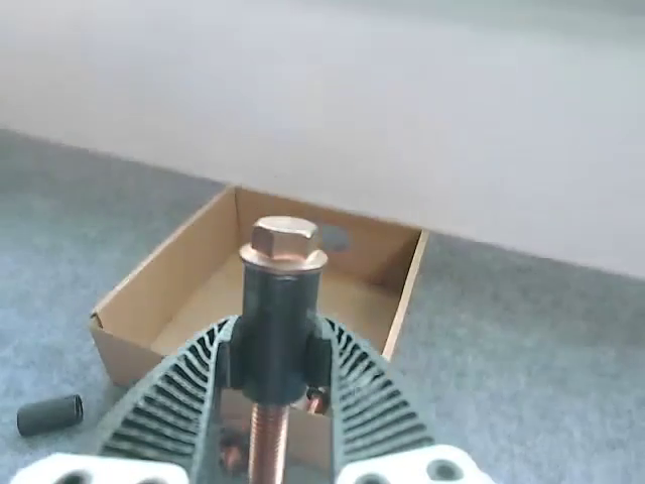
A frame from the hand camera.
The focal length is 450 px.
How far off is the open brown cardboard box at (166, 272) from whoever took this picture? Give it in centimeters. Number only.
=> 34.1
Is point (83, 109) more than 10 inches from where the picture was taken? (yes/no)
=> Yes
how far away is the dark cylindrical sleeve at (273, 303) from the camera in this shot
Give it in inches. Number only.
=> 4.0
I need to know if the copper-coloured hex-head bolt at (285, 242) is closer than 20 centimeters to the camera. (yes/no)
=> Yes
